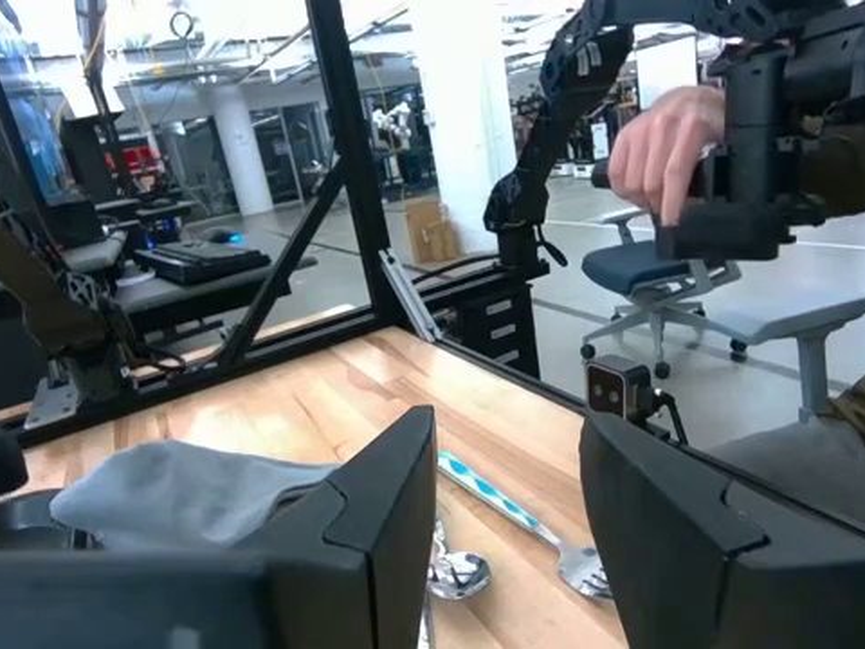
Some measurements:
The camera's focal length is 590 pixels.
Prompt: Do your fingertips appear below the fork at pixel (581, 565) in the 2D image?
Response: No

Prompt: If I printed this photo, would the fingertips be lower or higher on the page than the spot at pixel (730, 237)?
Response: Lower

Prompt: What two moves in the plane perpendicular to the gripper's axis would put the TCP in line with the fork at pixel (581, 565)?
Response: Right 0.061 metres; down 0.185 metres

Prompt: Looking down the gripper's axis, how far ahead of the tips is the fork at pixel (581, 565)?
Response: 0.171 metres

